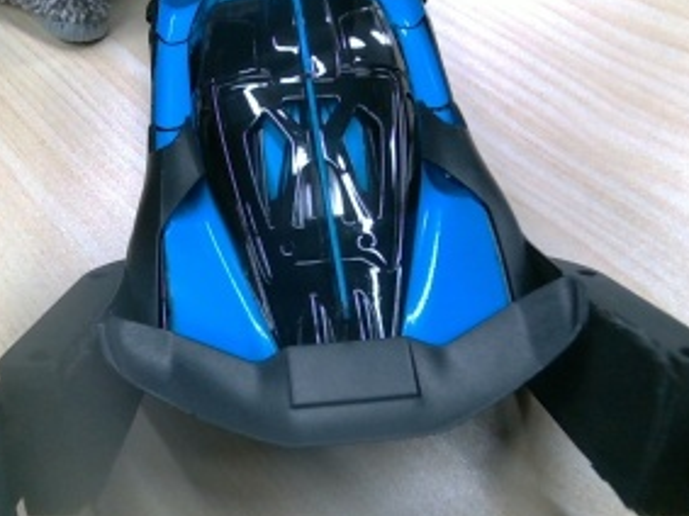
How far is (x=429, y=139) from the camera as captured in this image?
0.09 m

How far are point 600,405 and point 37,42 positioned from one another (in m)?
0.16

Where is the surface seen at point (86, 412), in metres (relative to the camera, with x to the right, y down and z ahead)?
(-0.033, 0.020, 0.064)

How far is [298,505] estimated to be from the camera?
0.09 m

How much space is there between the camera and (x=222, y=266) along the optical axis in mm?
71

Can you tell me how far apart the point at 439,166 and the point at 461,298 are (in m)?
0.02

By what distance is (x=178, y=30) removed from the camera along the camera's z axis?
0.10 m

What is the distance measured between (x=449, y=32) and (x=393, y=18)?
2.23 inches

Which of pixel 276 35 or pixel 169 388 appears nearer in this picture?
pixel 169 388

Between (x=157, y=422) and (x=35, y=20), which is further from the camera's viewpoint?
(x=35, y=20)

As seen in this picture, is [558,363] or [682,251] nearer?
[558,363]

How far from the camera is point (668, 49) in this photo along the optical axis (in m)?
0.16

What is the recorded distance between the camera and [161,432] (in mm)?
96

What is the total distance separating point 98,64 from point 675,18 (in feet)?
0.55

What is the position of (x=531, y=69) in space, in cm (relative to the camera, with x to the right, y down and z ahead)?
(5.1, -5.2, 15.1)

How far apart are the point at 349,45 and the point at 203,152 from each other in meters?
0.03

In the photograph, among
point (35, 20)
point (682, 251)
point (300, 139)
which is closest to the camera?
point (300, 139)

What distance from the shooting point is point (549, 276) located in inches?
3.07

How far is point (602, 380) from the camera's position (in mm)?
73

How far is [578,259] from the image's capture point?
0.401 ft

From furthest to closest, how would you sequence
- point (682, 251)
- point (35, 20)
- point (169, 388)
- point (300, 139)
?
point (35, 20) → point (682, 251) → point (300, 139) → point (169, 388)

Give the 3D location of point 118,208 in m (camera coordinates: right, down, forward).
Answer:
(-0.053, -0.012, 0.119)

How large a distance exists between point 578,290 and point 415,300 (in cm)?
2.0
